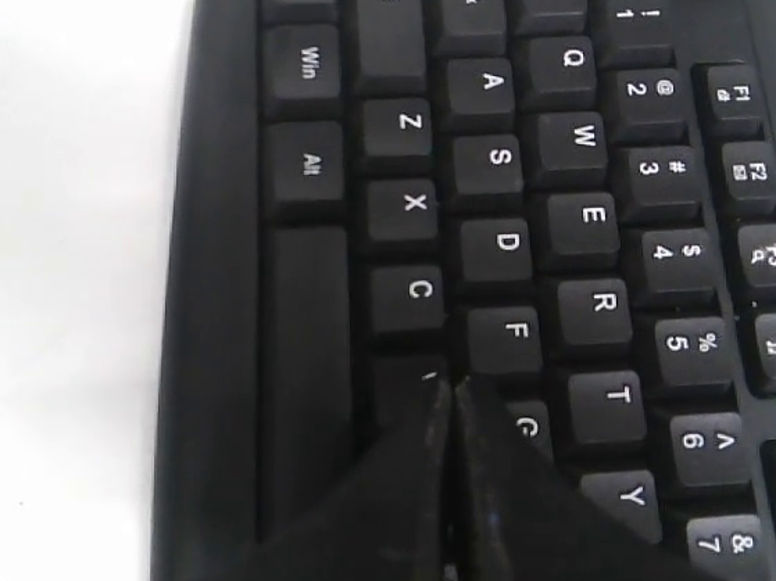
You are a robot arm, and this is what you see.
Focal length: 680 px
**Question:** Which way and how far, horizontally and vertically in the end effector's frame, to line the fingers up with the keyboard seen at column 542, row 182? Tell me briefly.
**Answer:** Go 2.0 centimeters to the right and 4.0 centimeters up.

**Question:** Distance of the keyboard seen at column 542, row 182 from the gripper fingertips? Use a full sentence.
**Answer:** The distance from the fingertips to the keyboard seen at column 542, row 182 is 6.3 centimeters.

